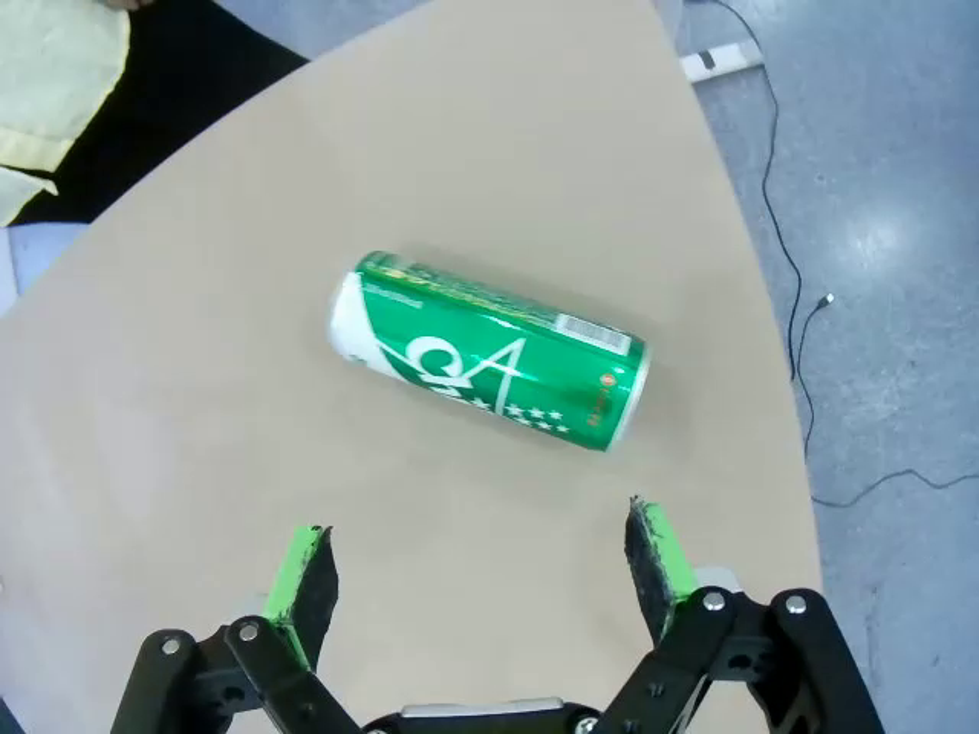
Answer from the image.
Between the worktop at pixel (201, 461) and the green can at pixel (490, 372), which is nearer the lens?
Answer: The green can sits closer.
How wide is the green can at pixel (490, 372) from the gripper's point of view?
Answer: Around 4.7 cm across.
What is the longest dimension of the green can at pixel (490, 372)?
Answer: Somewhere around 13.0 cm.
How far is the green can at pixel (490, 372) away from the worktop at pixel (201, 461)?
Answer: About 22.9 cm apart.
